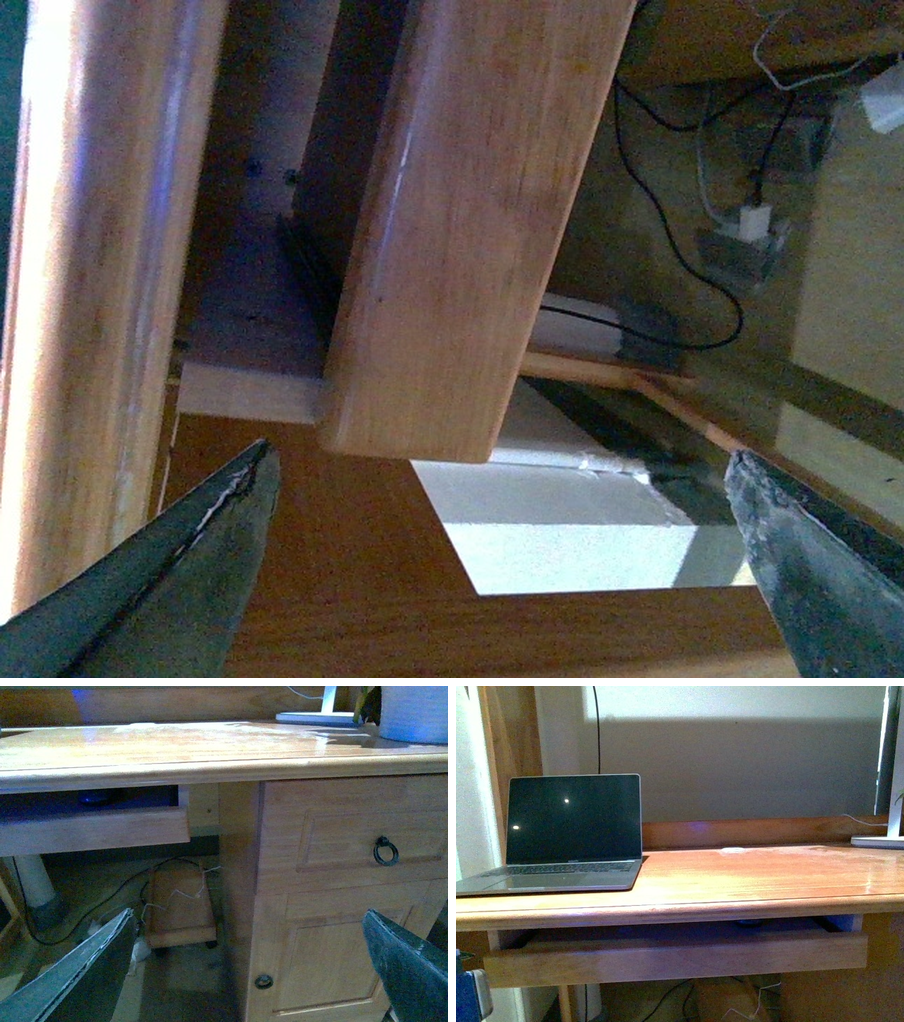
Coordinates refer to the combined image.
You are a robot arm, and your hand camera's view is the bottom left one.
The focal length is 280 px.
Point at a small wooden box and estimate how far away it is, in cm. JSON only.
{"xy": [178, 906], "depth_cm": 105.6}
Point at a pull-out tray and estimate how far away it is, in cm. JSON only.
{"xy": [92, 830], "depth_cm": 34.7}
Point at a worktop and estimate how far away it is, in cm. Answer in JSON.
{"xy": [169, 752], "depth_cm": 38.4}
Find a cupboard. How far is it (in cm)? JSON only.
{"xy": [336, 918], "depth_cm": 52.0}
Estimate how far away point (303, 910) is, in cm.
49.7
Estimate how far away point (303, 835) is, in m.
0.408
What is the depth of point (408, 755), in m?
0.360
